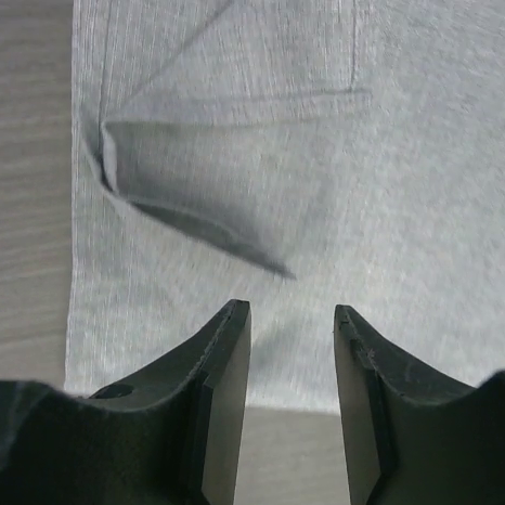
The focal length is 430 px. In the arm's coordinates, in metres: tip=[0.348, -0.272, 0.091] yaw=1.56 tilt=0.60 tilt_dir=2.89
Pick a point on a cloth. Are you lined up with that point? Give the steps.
Cloth: at (389, 157)
Going straight down, the gripper lands at: (269, 258)
Offset right in the image ≈ 0.059 m
Offset up in the image ≈ 0.050 m
Image right, in the arm's axes = (cos(yaw), sin(yaw)) = (cos(1.56), sin(1.56)) = (0.011, 1.000)
Image up, in the arm's axes = (-sin(yaw), cos(yaw)) = (-1.000, 0.011)
Move = offset right × image right + offset up × image up = 0.059 × (0.011, 1.000) + 0.050 × (-1.000, 0.011) = (-0.049, 0.060) m
New position = tip + move = (0.348, -0.272) + (-0.049, 0.060) = (0.299, -0.212) m
Length of the move = √((-0.049)² + 0.060²) = 0.077 m
Lined up (within 0.02 m)? 0.077 ≥ 0.02, so no
